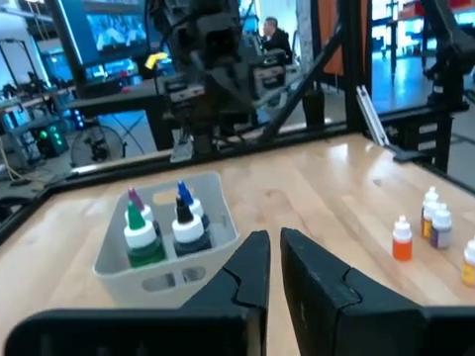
Query: Camera's-eye view: which sideways move, right or left, would risk hitting the blue-tipped bottle at [189, 199]?
[A] right
[B] left
Result: [B] left
Query: Suppose a hand presses on the camera-view left side of the blue-tipped bottle at [189, 199] and shoves it sideways; will the blue-tipped bottle at [189, 199] go away from the gripper or toward the gripper?
[A] toward the gripper
[B] away from the gripper
Result: [A] toward the gripper
